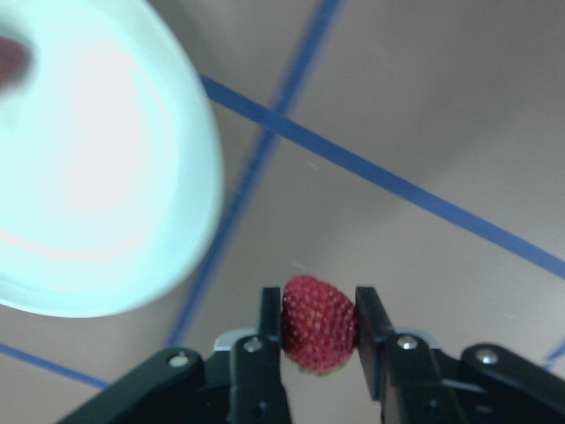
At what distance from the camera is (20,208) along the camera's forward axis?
22.6 centimetres

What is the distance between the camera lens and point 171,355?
0.105 meters

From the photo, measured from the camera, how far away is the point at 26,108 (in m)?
0.204

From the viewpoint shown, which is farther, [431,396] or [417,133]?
[417,133]

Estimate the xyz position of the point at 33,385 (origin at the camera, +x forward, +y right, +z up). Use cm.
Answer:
(29.8, -18.6, -12.7)

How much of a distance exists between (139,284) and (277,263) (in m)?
0.086

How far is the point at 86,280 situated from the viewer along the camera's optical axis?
25.0cm

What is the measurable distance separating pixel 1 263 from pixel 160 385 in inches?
7.49

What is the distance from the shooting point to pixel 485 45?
7.66 inches

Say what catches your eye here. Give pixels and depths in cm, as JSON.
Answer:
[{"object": "plate", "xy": [97, 176], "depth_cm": 21.7}]

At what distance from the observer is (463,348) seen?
0.913ft

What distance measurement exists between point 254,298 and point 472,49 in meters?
0.184

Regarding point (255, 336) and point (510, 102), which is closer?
point (255, 336)

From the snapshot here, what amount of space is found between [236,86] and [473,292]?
7.45 inches

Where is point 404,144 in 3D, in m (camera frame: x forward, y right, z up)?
(0.216, 0.060, 0.035)

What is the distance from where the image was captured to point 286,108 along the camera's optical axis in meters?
0.208

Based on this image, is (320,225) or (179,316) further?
(179,316)

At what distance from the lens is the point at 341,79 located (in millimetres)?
202
